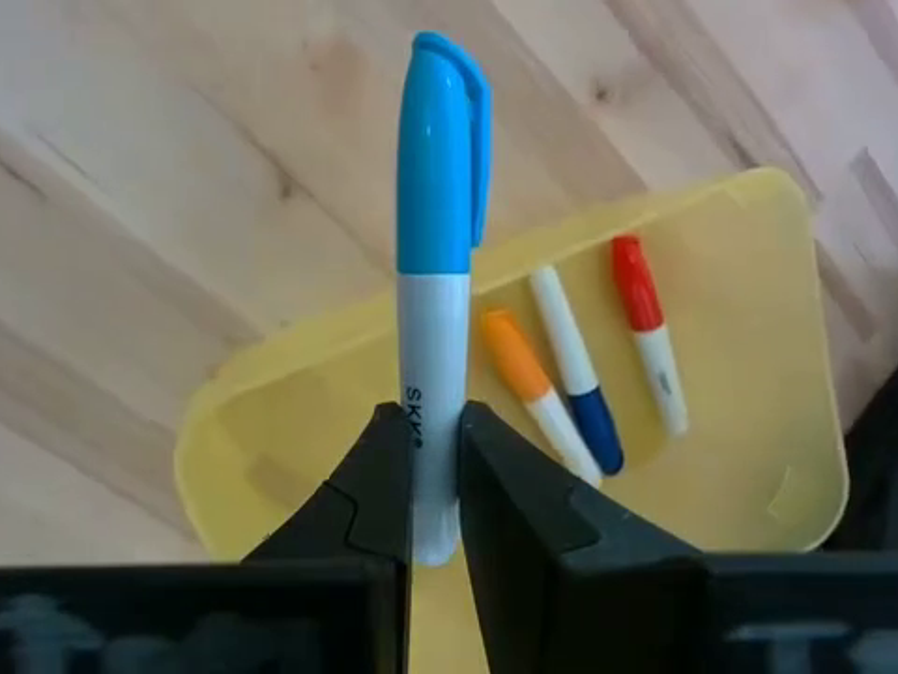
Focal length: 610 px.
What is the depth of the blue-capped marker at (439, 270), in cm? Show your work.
Real size ≈ 8.6 cm
Edges: (428, 564), (448, 42)
Size in pixels = √((448 - 428)² + (564 - 42)²) = 522 px
Distance = focal length × real size / size in pixels = 610 × 8.6 / 522 = 10.0 cm
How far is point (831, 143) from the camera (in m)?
0.255
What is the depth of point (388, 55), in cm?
19.8
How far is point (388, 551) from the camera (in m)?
0.060
